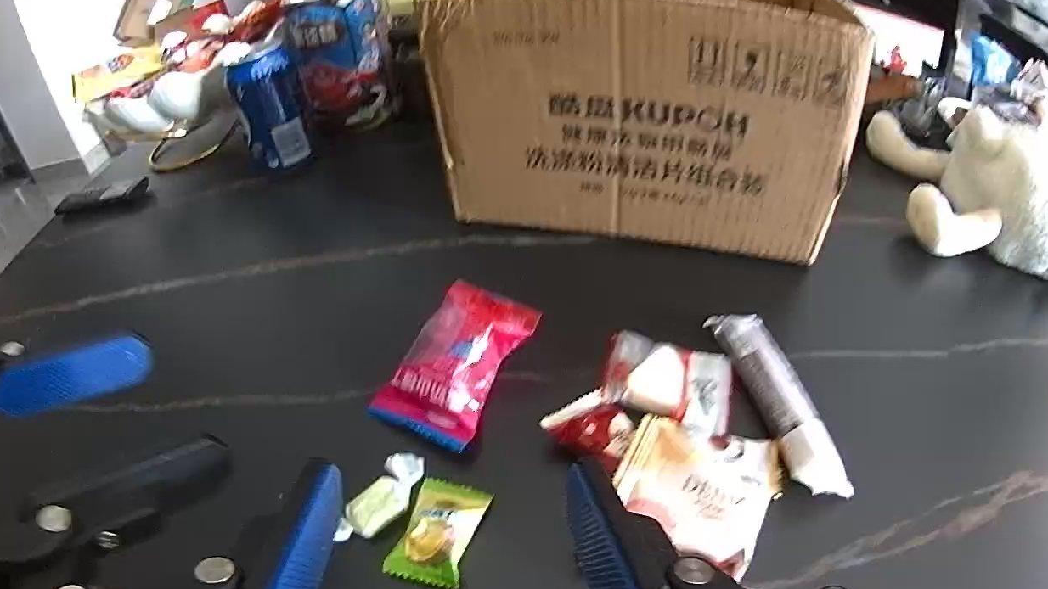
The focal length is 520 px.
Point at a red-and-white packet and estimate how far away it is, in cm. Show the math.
Position in the image: (437, 389)
Edge pixels: (415, 431), (494, 294)
Apparent span = √((494 - 415)² + (431 - 294)²) = 158 px
Actual span ≈ 7.4 cm
Depth = focal length × actual span / apparent span = 520 × 7.4 / 158 = 24.4 cm
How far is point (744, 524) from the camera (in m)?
0.155
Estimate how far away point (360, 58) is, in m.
0.411
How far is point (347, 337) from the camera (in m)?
0.285
